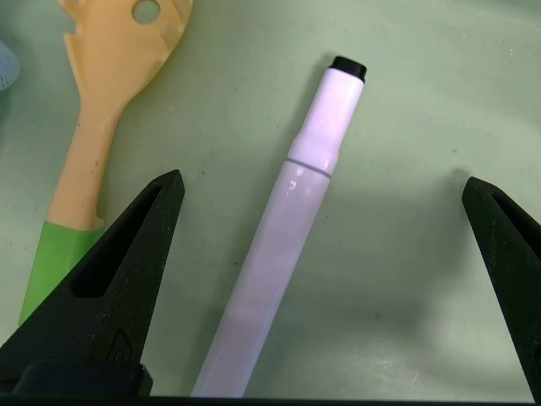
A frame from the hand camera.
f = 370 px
Determine whether the spot at pixel 122,54 is located at a distance greater than 160 millimeters from the camera.
Answer: Nope
Can you tell how far the spot at pixel 108,72 is from the camera (millimetres)? Number only.
Answer: 120
Point to the white marker, then give the depth in millimetres.
Answer: 288,225, 118 millimeters
